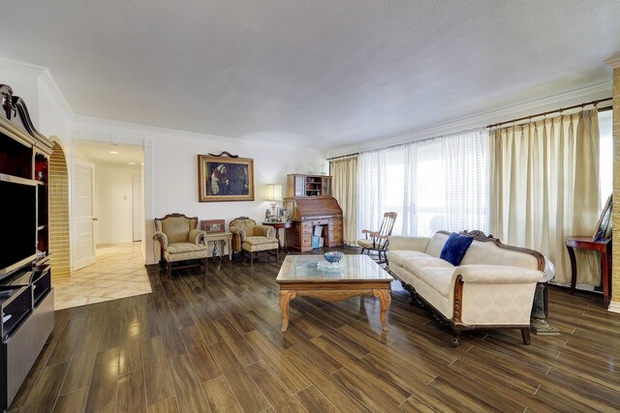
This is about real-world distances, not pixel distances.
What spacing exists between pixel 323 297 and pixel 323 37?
232 centimetres

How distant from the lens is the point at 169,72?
105 inches

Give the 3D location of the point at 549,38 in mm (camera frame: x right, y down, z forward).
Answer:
(2129, -1496, 2176)

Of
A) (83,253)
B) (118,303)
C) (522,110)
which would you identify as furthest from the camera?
(83,253)

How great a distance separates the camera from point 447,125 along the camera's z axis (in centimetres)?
452

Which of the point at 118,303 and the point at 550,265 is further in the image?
the point at 118,303

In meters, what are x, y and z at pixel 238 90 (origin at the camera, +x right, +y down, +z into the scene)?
(-0.91, -1.49, 3.15)

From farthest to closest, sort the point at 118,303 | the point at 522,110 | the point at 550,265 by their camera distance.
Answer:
1. the point at 522,110
2. the point at 118,303
3. the point at 550,265

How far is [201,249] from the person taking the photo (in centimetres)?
414

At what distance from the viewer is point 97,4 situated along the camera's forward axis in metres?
1.75

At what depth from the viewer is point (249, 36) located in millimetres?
2107

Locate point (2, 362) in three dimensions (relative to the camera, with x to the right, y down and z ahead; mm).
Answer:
(-1711, 868, 1363)

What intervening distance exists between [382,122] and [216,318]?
13.3 feet

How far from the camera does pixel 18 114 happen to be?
193cm

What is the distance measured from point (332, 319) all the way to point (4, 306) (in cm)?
235

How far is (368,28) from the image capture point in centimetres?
202

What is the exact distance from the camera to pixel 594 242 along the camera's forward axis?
2.78m

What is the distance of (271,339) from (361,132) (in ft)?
14.3

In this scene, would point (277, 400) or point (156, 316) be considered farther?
point (156, 316)

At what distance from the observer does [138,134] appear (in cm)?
456

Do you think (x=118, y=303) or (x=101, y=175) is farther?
(x=101, y=175)

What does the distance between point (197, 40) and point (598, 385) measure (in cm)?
392

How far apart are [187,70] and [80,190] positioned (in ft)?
11.5
